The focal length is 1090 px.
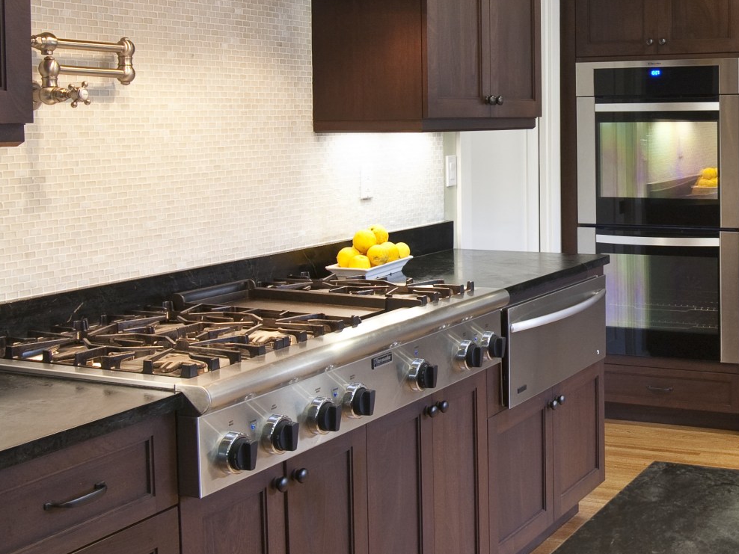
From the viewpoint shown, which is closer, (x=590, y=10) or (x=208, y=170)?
(x=208, y=170)

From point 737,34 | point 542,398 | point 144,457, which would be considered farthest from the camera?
point 737,34

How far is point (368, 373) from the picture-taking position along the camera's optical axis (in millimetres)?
2581

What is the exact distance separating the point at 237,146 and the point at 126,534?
1386 millimetres

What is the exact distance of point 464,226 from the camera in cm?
448

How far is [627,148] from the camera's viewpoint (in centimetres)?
479

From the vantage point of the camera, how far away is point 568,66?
4877mm

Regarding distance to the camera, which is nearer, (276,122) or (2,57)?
(2,57)

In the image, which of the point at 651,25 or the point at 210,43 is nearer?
the point at 210,43

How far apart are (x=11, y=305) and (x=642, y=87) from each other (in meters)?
3.02

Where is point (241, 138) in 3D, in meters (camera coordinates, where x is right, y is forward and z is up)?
(-0.35, 3.21, 0.40)

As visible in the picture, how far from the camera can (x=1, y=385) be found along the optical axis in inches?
88.5

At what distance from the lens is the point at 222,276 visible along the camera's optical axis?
10.4 feet

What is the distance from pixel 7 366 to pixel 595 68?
3193 mm

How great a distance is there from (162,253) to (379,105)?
0.80m

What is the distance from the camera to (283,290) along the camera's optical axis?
3.12 metres

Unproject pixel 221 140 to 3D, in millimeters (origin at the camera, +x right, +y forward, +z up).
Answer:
(-394, 3142, 382)

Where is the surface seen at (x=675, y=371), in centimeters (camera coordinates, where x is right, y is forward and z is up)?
(138, 484, -43)

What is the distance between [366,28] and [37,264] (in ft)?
4.03

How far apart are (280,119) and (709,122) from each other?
212 cm

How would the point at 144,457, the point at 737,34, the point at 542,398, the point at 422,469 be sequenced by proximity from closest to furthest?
the point at 144,457 → the point at 422,469 → the point at 542,398 → the point at 737,34

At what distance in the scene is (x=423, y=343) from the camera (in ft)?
9.14

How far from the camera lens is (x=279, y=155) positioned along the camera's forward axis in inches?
132
